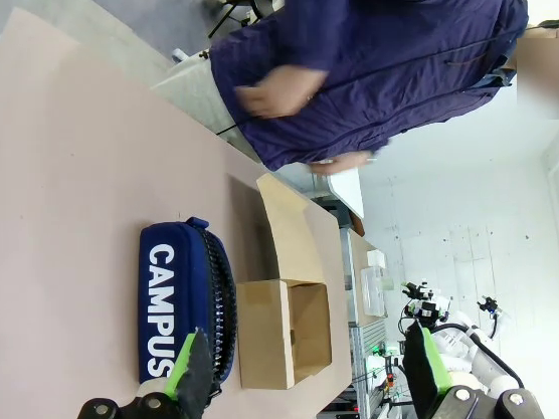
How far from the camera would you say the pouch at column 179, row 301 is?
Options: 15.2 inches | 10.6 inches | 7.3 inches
15.2 inches
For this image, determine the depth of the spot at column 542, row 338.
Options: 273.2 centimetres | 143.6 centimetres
273.2 centimetres
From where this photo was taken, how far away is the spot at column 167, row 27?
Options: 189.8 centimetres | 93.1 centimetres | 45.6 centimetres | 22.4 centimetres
189.8 centimetres
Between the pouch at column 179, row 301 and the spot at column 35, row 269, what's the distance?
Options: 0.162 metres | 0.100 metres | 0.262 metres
0.162 metres
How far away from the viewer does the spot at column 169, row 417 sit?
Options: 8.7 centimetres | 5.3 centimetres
8.7 centimetres
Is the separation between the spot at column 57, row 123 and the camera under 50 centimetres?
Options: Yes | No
Yes
